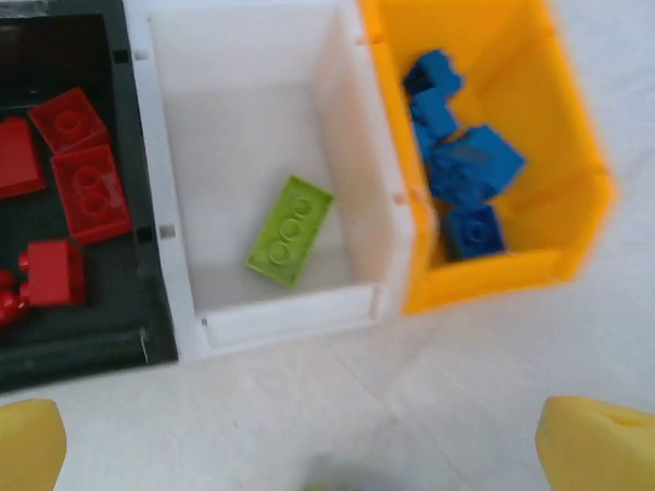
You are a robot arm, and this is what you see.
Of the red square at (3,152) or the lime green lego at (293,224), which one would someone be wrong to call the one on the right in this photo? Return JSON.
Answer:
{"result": "the red square"}
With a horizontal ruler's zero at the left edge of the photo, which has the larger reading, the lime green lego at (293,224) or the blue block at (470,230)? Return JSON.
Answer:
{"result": "the blue block"}
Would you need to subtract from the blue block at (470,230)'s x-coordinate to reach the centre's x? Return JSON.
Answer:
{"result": "yes"}
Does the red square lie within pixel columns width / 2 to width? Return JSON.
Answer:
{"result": "no"}
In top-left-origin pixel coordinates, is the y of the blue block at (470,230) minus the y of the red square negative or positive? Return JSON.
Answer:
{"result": "positive"}
